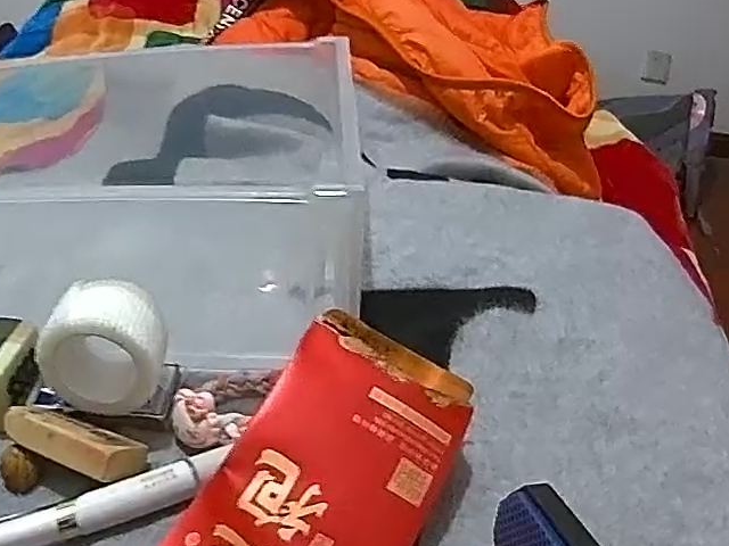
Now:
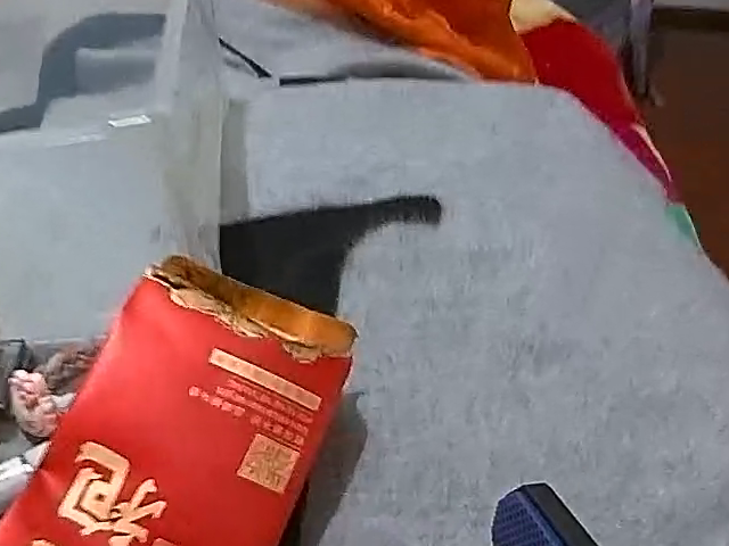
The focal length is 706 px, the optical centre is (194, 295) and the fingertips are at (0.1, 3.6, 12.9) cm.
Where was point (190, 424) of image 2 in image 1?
[351, 444]
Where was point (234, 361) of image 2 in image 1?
[387, 398]
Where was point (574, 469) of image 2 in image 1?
[638, 518]
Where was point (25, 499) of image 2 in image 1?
[210, 490]
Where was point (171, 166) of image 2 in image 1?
[342, 236]
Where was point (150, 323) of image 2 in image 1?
[322, 360]
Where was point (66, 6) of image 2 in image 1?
[196, 73]
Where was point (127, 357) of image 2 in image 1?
[301, 384]
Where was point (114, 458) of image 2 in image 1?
[287, 465]
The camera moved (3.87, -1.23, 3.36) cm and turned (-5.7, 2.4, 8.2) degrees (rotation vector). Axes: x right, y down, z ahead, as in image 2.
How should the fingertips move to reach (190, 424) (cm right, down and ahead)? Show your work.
Same point in image 1: (351, 444)
Lens distortion: small
Corrected for the turn = (351, 444) rotated by (5.7, -2.4, -8.2) degrees = (332, 350)
Parallax in x = 332 - 190 = 142 px
Pixels from centre = 332 - 194 = 138 px
Depth = (focal length × move right - pixels from centre × move ahead) / parallax = (706 × 3.87 - 138 × 3.36) / 142 = (2732.22 - 463.68) / 142 = 2268.54 / 142 = 16.0 cm
Right of the camera = (x - centre x) × depth / focal length = (190 - 194) × 16.0 / 706 = -0.1 cm
Down from the camera = (y - centre y) × depth / focal length = (424 - 295) × 16.0 / 706 = 2.9 cm
Offset = (right, down, depth) - fingertips = (-0.1, 2.9, 16.0) - (0.1, 3.6, 12.9) = (-0.2, -0.7, 3.1) cm
If I closed now, would that point be between the fingertips? no
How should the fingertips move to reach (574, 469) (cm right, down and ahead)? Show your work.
Same point in image 1: (638, 518)
Lens distortion: too large to triangulate
Estimated depth ≈ 15.0 cm
Right of the camera ≈ 9.3 cm
Down from the camera ≈ 4.2 cm
Offset = (right, down, depth) - fingertips = (9.3, 4.2, 15.0) - (0.1, 3.6, 12.9) = (9.2, 0.6, 2.1) cm
If I closed now, would that point be between the fingertips? no
